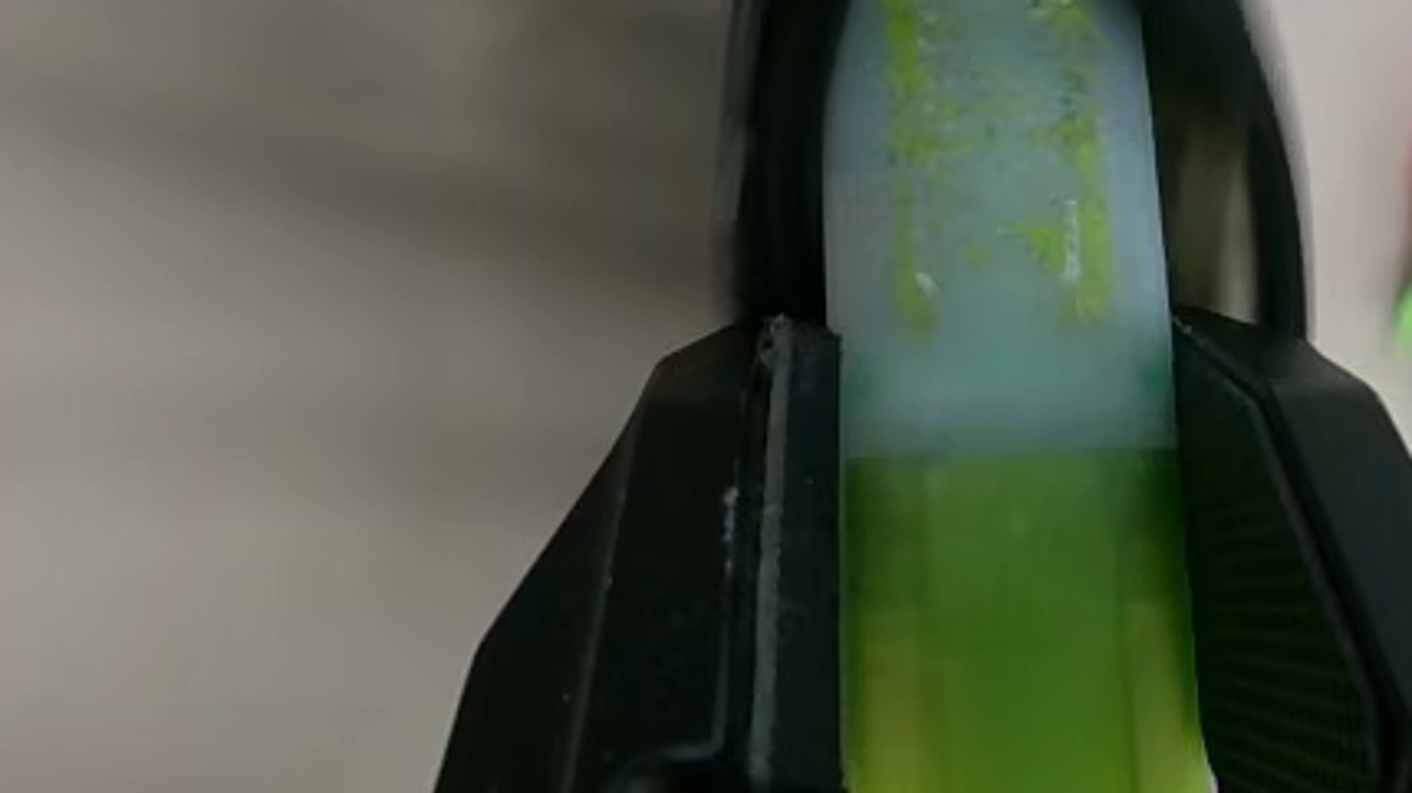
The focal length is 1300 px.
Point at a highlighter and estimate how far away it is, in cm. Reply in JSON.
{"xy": [1008, 518], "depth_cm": 8.6}
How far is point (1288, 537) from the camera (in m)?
0.069
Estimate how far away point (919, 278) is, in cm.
8.9
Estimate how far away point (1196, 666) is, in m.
0.086
